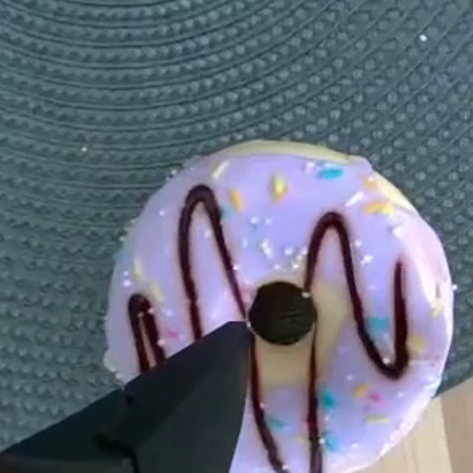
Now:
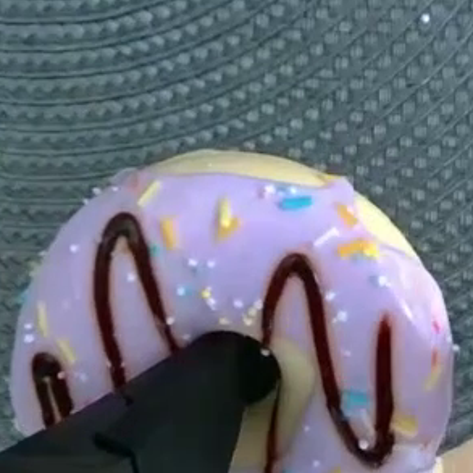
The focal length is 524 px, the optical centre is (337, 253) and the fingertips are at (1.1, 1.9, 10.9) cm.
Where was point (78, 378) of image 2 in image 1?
[164, 313]
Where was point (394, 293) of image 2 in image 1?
[407, 240]
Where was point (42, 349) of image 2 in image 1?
[137, 291]
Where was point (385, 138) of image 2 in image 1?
[393, 131]
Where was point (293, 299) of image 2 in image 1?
[330, 247]
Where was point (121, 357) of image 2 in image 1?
[198, 296]
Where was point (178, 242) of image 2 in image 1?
[243, 206]
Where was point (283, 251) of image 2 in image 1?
[322, 210]
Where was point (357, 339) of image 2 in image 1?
[379, 276]
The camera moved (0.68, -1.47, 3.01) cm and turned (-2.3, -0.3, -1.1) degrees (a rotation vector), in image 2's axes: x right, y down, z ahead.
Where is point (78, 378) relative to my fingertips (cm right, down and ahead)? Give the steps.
In image 1: (164, 313)
Lens distortion: small
With the camera's turn undone = (164, 313) rotated by (2.3, 0.3, 1.1) degrees = (167, 288)
Disparity in y = 288 − 378 = -90 px
Pixels from centre = 288 − 253 = 35 px
Depth = (focal length × move down − pixels from centre × move ahead) / disparity = (524 × (-1.47) − 35 × 3.01) / (-90) = (-770.28 − 105.35) / (-90) = -875.63 / (-90) = 9.7 cm
Right of the camera = (x − centre x) × depth / focal length = (78 − 337) × 9.7 / 524 = -4.8 cm
Down from the camera = (y − centre y) × depth / focal length = (378 − 253) × 9.7 / 524 = 2.3 cm
From the fingertips = (right, down, depth) − fingertips = (-4.8, 2.3, 9.7) − (1.1, 1.9, 10.9) = (-5.9, 0.4, -1.2) cm
If I closed now, would that point be between the fingertips? no
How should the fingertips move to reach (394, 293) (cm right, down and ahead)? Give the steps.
In image 1: (407, 240)
Lens distortion: small
With the camera's turn undone = (407, 240) rotated by (2.3, 0.3, 1.1) degrees = (410, 220)
Disparity in y = 220 − 293 = -73 px
Pixels from centre = 220 − 253 = -33 px
Depth = (focal length × move down − pixels from centre × move ahead) / disparity = (524 × (-1.47) − (-33) × 3.01) / (-73) = (-770.28 − (-99.33)) / (-73) = -670.95 / (-73) = 9.2 cm
Right of the camera = (x − centre x) × depth / focal length = (394 − 337) × 9.2 / 524 = 1.0 cm
Down from the camera = (y − centre y) × depth / focal length = (293 − 253) × 9.2 / 524 = 0.7 cm
From the fingertips = (right, down, depth) − fingertips = (1.0, 0.7, 9.2) − (1.1, 1.9, 10.9) = (-0.1, -1.2, -1.7) cm
If I closed now, would that point be between the fingertips? maybe
